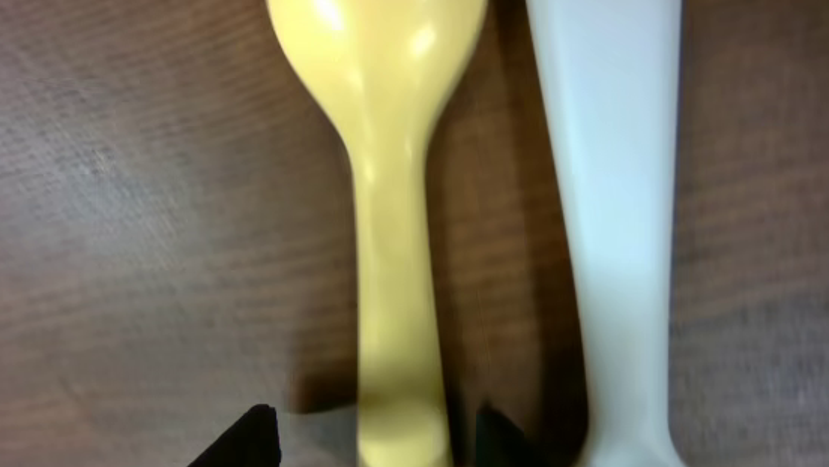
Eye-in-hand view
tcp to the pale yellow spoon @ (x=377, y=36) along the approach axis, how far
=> 0.009 m
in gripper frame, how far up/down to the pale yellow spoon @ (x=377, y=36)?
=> Up 0.070 m
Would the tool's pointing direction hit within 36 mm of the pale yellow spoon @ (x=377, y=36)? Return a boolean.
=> False
